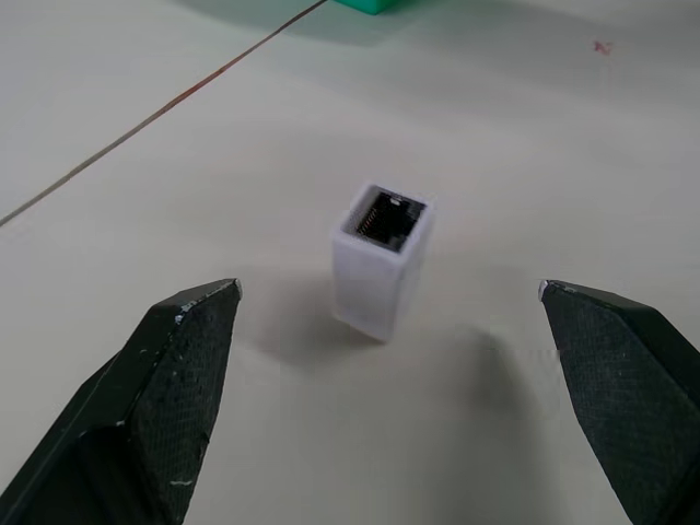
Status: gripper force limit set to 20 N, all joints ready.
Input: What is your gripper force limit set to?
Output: My gripper force limit is set to 20 N.
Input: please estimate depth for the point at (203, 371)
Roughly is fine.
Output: ~0.08m.
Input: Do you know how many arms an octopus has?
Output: An octopus has eight arms.
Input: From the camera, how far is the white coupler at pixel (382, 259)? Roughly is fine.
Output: ~0.09m.
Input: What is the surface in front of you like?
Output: It's a smooth, pale grey or off-white surface with a thin brownish line running across it.
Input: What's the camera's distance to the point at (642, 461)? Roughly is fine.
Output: ~0.07m.
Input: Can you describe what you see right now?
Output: I see a small white block with a dark, socket-like opening in its top, standing on a pale surface between two black gripper fingers, with part of something green at the top edge.
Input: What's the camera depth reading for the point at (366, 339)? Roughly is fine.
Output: ~0.11m.
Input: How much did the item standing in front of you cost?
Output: I can't tell its price from a photo.
